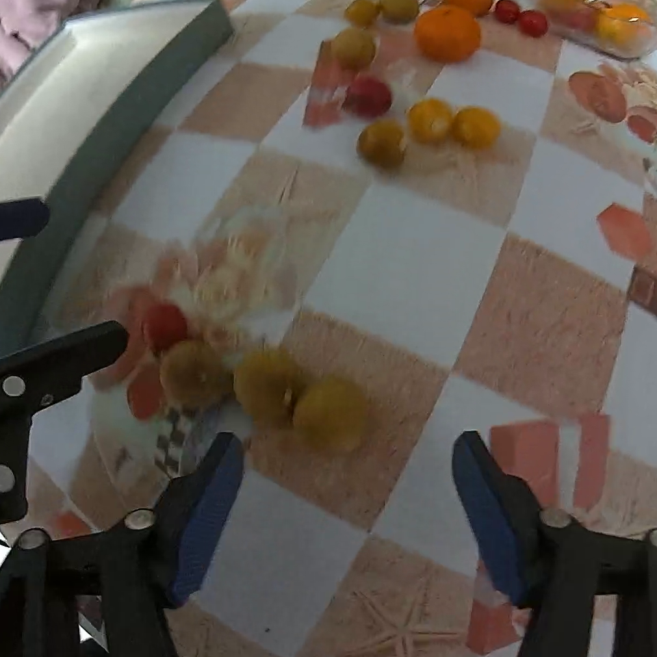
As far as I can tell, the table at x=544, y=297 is 14.8 cm from the camera.
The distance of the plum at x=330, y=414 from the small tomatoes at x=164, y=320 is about 7.9 cm.
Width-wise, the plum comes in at 2.4 cm.
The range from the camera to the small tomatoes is 15.0 cm.
